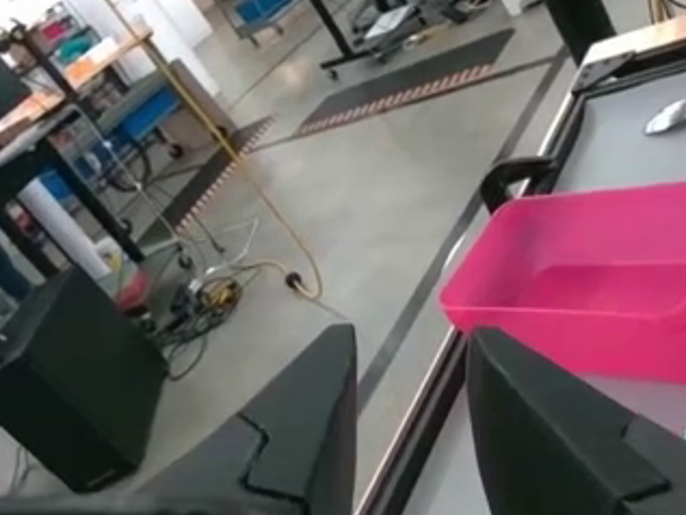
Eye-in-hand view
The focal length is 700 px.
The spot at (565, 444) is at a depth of 2.7 inches.
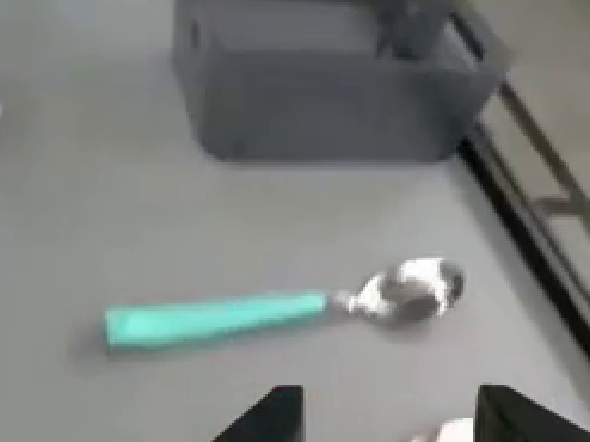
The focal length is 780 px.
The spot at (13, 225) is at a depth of 15.7 inches.
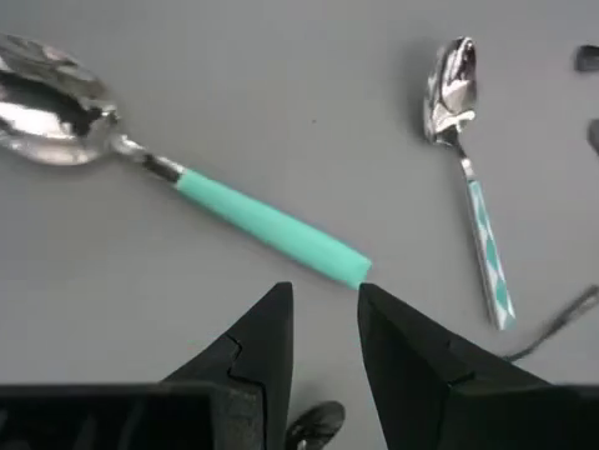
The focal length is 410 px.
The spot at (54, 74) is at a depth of 5.6 inches.
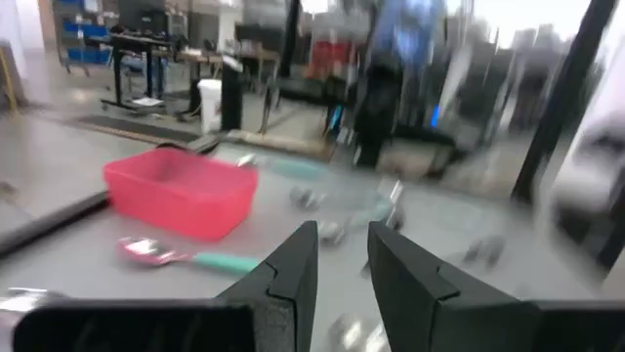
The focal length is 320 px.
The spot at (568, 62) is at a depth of 24.2 inches.
